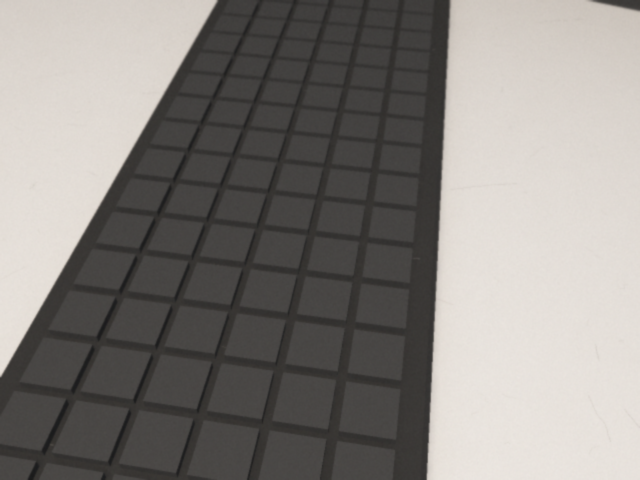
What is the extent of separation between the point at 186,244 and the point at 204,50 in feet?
0.433

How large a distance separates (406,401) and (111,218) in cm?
12.5

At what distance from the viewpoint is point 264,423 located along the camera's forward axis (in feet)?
0.609

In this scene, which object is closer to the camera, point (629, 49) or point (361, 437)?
point (361, 437)

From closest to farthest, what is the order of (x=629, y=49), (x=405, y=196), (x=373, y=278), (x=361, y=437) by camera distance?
(x=361, y=437) → (x=373, y=278) → (x=405, y=196) → (x=629, y=49)

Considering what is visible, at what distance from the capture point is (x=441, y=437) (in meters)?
0.198

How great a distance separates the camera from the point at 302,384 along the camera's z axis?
7.52 inches

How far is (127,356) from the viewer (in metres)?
0.197

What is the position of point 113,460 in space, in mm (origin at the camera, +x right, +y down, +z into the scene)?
(-57, 60, 178)

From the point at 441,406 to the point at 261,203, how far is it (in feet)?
0.321

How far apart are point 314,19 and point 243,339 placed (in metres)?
0.204

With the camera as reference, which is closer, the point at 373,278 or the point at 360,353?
the point at 360,353

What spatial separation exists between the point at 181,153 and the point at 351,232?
81 millimetres

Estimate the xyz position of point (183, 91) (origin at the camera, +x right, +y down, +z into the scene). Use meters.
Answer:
(-0.062, -0.067, 0.295)

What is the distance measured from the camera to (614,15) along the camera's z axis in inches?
15.04

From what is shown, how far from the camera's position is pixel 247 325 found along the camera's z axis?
206 millimetres

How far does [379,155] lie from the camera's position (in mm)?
269

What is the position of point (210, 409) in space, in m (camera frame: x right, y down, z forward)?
(-0.031, 0.048, 0.185)

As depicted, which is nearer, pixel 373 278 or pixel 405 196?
pixel 373 278

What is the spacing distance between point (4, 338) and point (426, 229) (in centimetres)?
15.3

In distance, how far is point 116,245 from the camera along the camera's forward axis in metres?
0.229

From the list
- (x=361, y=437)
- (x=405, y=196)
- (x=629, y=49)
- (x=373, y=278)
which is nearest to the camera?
(x=361, y=437)

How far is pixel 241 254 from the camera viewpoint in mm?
226
